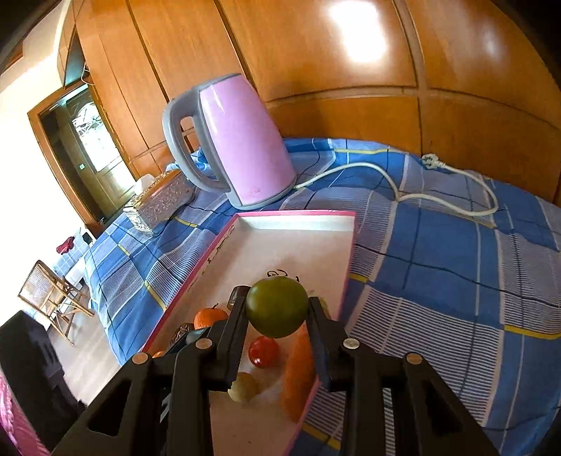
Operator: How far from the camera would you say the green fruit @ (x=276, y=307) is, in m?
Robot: Looks like 0.10 metres.
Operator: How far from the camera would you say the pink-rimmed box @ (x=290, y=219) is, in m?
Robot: Looks like 0.30 metres.
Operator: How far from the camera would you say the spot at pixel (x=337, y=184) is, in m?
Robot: Looks like 0.35 metres.
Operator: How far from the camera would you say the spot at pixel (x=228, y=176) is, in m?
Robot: Looks like 0.35 metres.
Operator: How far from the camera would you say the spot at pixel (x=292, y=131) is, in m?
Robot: Looks like 0.48 metres.
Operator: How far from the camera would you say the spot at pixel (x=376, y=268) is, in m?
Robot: Looks like 0.23 metres.
